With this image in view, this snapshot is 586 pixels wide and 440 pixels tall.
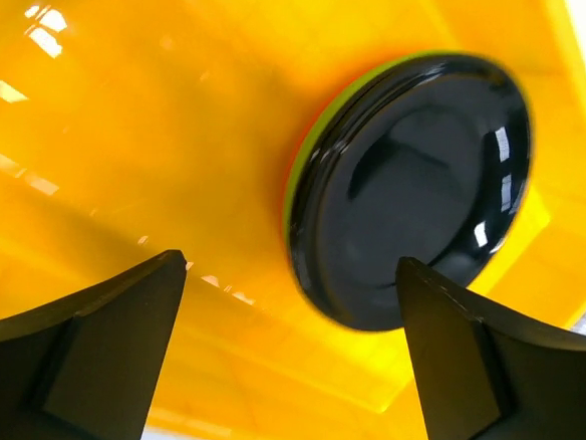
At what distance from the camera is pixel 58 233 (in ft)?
0.566

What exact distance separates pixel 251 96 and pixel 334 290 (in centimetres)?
10.1

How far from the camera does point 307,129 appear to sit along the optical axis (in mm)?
199

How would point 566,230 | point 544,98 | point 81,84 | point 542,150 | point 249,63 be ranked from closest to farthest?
point 81,84, point 249,63, point 544,98, point 542,150, point 566,230

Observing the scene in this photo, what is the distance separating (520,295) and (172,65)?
29.7 centimetres

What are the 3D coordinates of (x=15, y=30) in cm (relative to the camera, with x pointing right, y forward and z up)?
(-9.7, 13.9, 6.6)

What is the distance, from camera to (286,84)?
0.612ft

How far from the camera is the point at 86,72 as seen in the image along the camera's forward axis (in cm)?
15.4

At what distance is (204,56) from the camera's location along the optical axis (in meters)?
0.168

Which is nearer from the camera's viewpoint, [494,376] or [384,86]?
[494,376]

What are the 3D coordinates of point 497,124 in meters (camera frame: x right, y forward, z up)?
(0.101, 0.191, 0.047)

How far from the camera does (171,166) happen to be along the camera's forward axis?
181 mm

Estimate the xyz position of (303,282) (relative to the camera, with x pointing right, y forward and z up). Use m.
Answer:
(0.005, 0.185, -0.029)

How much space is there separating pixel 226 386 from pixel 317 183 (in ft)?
0.391

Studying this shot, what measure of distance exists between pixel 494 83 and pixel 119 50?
6.36 inches

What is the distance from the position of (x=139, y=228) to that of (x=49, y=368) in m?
0.117

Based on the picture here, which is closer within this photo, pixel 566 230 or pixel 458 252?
pixel 458 252

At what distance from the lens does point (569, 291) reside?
0.932 feet

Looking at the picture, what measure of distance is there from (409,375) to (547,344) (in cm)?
28.7

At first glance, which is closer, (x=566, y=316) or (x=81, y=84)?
(x=81, y=84)

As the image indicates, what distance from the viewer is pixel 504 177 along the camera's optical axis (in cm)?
21.0

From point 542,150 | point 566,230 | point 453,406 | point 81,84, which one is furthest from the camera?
point 566,230

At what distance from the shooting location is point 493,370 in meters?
0.072
